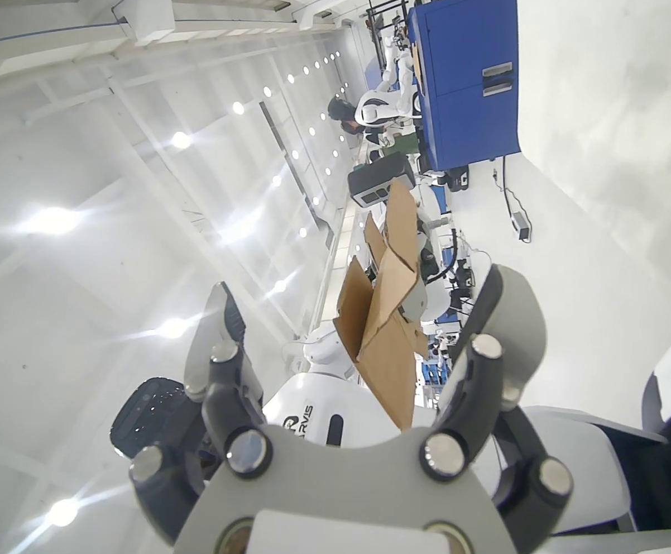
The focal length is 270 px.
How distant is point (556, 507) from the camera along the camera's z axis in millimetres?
56

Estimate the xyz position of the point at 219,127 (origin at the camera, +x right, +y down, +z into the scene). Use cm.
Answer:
(-199.8, -265.8, 464.4)

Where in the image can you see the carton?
[388, 323]

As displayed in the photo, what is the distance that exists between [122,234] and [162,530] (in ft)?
13.737

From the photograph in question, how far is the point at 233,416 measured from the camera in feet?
0.228

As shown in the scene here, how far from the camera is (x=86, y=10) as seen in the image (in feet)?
10.317

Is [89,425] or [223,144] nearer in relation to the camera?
[89,425]

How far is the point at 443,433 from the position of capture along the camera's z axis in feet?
0.203

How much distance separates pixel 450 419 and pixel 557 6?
0.580 m

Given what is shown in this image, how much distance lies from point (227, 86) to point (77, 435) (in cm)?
573.0

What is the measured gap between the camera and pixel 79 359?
110.22 inches

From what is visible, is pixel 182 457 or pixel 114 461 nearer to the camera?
pixel 182 457

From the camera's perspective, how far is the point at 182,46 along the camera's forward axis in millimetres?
4275

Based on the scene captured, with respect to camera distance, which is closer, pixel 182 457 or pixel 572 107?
pixel 182 457

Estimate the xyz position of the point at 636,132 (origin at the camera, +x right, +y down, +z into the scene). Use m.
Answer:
(0.327, -0.157, 0.253)

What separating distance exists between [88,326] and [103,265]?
28.26 inches

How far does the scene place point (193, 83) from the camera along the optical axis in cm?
437.4

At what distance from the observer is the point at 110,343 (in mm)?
3036
